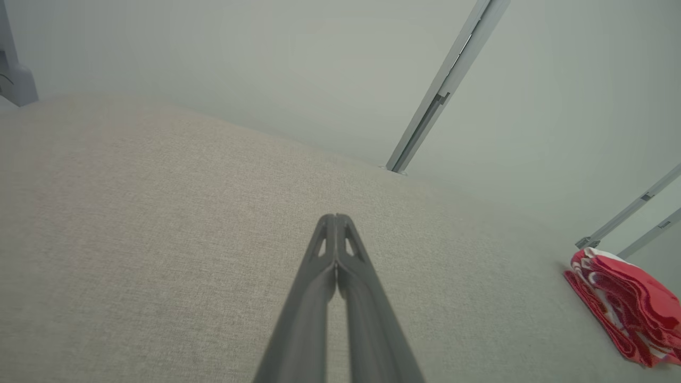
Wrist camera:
Q1. Find the depth of the garment seen at (x=628, y=305). Use a full sentence.
A1. In this image, the depth of the garment seen at (x=628, y=305) is roughly 34.8 cm.

Q2. How far off is the surface at (x=272, y=229) from whoever took this picture? Use a full sentence.
A2. The estimated depth of the surface at (x=272, y=229) from the camera is 26.9 cm.

Q3. I need to know which of the surface at (x=538, y=313) and the surface at (x=114, y=223) is farther from the camera. Use a full sentence.
A3. Of the surface at (x=538, y=313) and the surface at (x=114, y=223), the one farther from the camera is the surface at (x=538, y=313).

Q4. how far apart the garment seen at (x=628, y=305) and the surface at (x=453, y=145)
Use a full sentence.
A4. From the garment seen at (x=628, y=305) to the surface at (x=453, y=145) it is 57.8 cm.

Q5. How much greater is the camera distance to the surface at (x=453, y=145) than to the surface at (x=128, y=302)? Use a full sentence.
A5. The front-to-back separation from the surface at (x=128, y=302) back to the surface at (x=453, y=145) is 64.7 cm.

